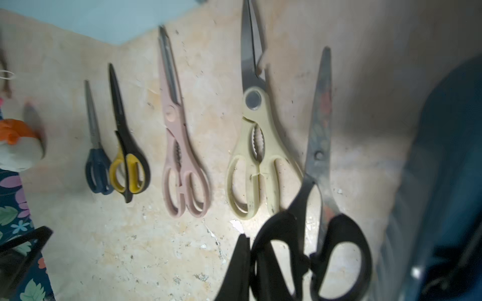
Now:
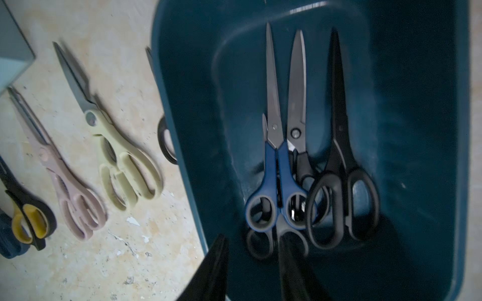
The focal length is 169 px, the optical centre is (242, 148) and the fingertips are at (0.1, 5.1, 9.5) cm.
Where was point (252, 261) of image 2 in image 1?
out of view
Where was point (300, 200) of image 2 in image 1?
out of view
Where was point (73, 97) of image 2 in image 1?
[237, 65]
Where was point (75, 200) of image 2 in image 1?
[184, 175]
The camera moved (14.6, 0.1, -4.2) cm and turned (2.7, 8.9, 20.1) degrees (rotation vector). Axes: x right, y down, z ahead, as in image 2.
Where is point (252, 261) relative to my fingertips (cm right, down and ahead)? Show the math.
In image 1: out of view, so can't triangulate
Depth ≈ 17.0 cm
Right of the camera ≈ 1.0 cm
Down from the camera ≈ 10.6 cm
Offset = (right, down, depth) − fingertips = (1.0, 10.6, 17.0) − (0.1, 5.1, 9.5) = (0.9, 5.5, 7.5) cm
Between the fingers? no
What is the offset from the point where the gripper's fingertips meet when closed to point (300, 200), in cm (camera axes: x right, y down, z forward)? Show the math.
In image 1: out of view, so can't triangulate
Depth ≈ 15.3 cm
Right of the camera ≈ 5.2 cm
Down from the camera ≈ 4.4 cm
Offset = (right, down, depth) − fingertips = (5.2, 4.4, 15.3) − (0.1, 5.1, 9.5) = (5.1, -0.7, 5.8) cm
Between the fingers? no
